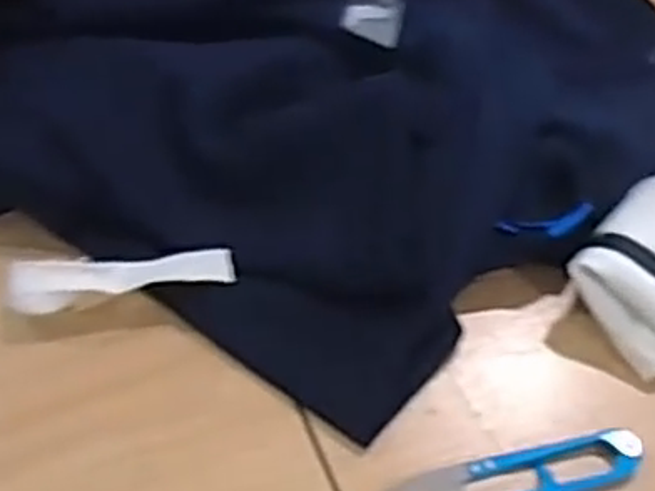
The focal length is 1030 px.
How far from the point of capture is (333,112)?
505 mm

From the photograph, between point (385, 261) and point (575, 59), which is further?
point (575, 59)

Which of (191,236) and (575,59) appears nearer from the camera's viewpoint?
(191,236)

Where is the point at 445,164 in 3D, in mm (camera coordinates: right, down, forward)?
(59, -40, 510)

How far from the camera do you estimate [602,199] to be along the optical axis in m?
0.51

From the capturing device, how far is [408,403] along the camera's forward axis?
49.2 cm

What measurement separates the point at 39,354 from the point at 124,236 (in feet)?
0.23

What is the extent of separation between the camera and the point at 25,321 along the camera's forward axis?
0.52 meters

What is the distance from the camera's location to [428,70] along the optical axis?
0.52 meters

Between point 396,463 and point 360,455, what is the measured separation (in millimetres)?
18

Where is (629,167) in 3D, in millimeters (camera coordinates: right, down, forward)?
(157, -40, 530)

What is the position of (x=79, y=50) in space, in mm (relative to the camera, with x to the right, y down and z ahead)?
(-120, -94, 505)

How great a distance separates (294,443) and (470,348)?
0.10 meters

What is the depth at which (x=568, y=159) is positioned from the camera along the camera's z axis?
523mm

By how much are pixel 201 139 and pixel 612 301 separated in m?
0.21

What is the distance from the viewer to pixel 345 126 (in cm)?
50.5

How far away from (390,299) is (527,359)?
2.91 inches

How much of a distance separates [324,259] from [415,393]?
0.08 meters

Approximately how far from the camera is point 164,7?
504 millimetres

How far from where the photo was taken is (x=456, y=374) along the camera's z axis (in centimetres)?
49.9
